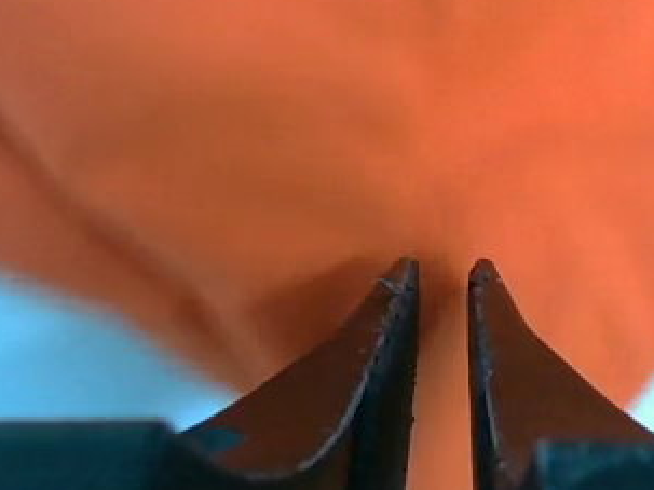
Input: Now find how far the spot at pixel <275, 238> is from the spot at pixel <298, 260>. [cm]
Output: 0.6cm.
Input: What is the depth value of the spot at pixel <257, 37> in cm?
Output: 15.7cm.
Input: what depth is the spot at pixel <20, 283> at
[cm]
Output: 15.7cm.
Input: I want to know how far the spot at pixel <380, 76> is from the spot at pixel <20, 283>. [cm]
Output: 7.5cm.
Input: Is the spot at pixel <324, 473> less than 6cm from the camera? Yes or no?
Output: No.
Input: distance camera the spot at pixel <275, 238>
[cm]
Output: 16.3cm.
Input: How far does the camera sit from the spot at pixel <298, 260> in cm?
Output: 16.5cm.
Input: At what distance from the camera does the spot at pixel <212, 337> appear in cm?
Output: 16.8cm.
